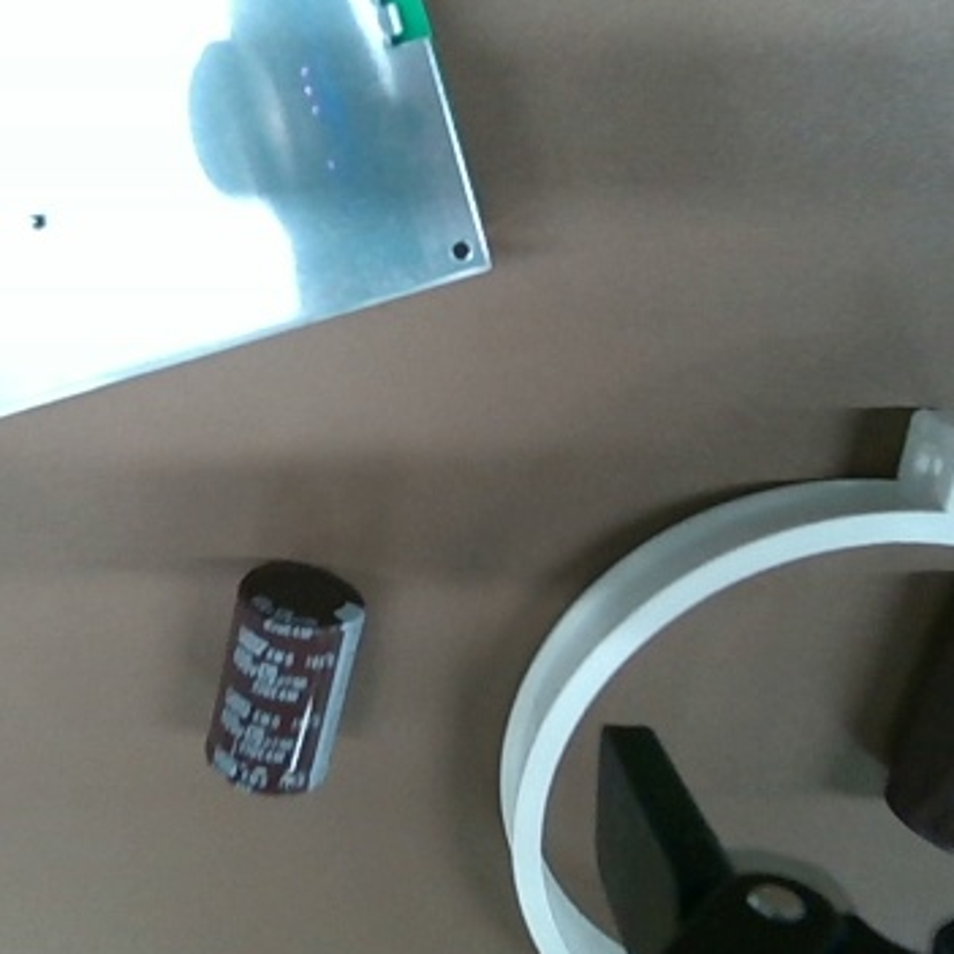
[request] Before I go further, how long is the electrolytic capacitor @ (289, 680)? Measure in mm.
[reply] Roughly 53 mm.
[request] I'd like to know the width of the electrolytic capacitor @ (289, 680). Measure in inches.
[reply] Roughly 1.1 in.
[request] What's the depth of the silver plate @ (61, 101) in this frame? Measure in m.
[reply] Roughly 0.190 m.
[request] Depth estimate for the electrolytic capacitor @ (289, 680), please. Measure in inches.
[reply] Roughly 9.2 in.
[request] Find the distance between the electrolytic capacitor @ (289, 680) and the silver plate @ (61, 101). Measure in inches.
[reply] Roughly 5.2 in.
